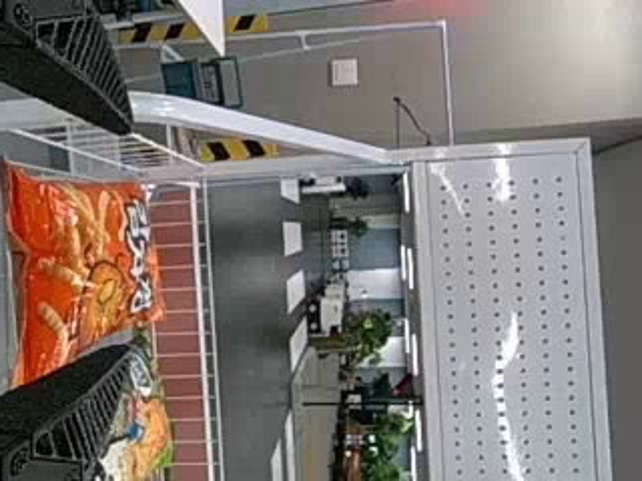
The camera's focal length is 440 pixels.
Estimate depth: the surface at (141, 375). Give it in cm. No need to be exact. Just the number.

44

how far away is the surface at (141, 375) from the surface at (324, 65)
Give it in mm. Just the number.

1995

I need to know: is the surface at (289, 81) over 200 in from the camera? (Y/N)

N

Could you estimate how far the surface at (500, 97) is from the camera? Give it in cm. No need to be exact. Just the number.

206

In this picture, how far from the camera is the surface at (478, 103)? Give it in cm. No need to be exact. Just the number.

207

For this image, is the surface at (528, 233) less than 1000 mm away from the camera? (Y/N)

Y

